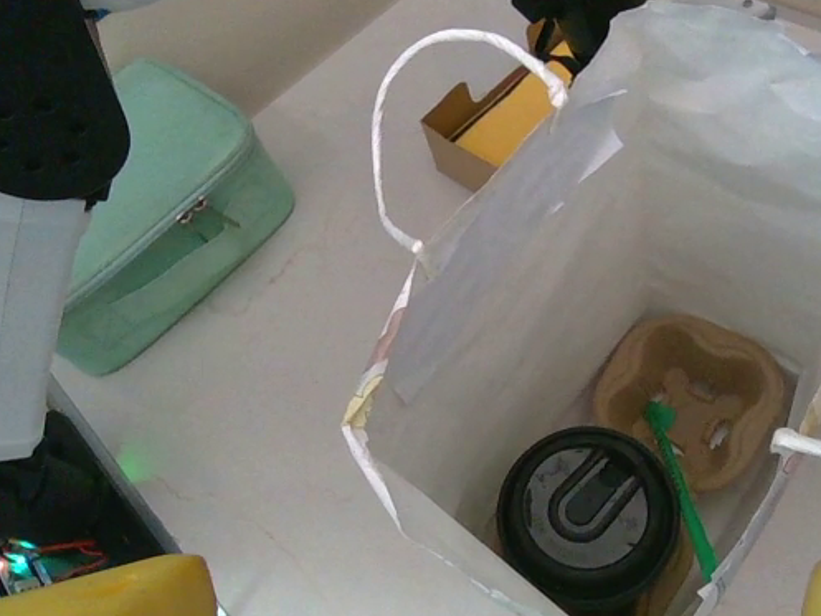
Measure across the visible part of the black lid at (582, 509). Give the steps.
Real span ≈ 8.6 cm
Endpoints: (526, 453), (653, 580)
Span in the image = √((653 - 526)² + (580 - 453)²) = 180 px
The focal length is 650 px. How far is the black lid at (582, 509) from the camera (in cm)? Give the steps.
Distance from the camera = focal length · real span / span in the image = 650 · 8.6 / 180 = 31.1 cm
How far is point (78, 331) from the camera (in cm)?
51.6
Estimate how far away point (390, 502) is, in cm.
17.6
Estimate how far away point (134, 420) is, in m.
0.538
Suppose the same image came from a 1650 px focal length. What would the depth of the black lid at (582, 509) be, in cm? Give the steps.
Distance from the camera = focal length · real span / span in the image = 1650 · 8.6 / 180 = 78.8 cm
